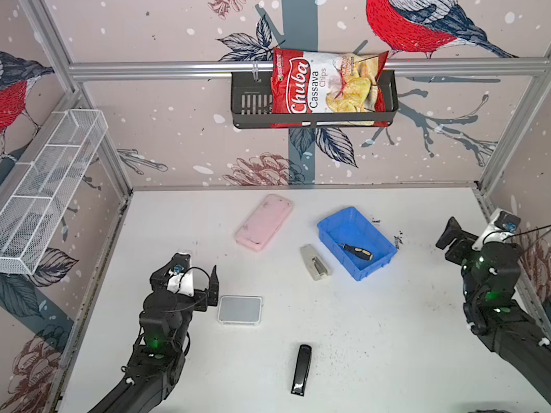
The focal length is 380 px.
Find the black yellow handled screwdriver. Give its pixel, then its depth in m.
(364, 254), 1.037 m
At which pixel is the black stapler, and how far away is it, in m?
(299, 384), 0.810 m
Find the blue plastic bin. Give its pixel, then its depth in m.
(349, 226), 1.123 m
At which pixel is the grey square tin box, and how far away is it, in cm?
(232, 310), 94.2 cm
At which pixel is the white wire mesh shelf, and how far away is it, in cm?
(22, 231), 72.5 cm
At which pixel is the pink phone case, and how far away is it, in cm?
(255, 231), 109.9 cm
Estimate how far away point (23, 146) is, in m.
0.81
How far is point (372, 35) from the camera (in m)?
0.92
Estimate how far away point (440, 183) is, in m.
1.28
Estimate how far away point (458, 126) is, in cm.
110.6
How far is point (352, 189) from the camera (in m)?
1.26
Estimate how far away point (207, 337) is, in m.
0.91
